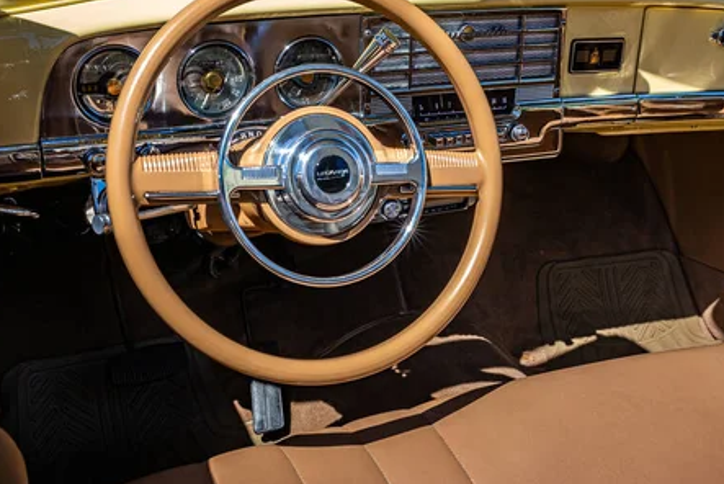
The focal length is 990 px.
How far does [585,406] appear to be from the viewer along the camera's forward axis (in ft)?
5.44

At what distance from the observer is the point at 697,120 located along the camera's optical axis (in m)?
2.39

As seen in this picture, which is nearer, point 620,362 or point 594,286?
point 620,362

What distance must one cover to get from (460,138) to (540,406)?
2.21 feet

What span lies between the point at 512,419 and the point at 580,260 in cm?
144

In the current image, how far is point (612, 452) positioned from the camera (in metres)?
1.57

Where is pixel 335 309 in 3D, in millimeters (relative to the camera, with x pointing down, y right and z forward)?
(185, -71, 2715)

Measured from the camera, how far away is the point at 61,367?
2486 millimetres

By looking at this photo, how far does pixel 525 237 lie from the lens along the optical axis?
3.01m

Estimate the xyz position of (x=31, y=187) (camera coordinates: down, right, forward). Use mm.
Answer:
(-104, -625, 1898)

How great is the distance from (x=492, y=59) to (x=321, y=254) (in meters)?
0.88

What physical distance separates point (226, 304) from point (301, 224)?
106 centimetres

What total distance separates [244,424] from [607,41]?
49.3 inches

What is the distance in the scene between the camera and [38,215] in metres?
2.18

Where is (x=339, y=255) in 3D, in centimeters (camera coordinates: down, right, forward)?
(4, -6, 280)

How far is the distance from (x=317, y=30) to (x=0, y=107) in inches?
23.8

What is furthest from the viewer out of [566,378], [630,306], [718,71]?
[630,306]

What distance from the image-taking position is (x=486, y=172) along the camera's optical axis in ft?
5.51

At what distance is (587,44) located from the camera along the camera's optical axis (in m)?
2.21

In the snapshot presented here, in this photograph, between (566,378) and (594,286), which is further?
(594,286)

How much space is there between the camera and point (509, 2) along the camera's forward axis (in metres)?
2.08

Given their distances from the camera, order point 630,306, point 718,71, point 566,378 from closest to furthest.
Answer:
1. point 566,378
2. point 718,71
3. point 630,306
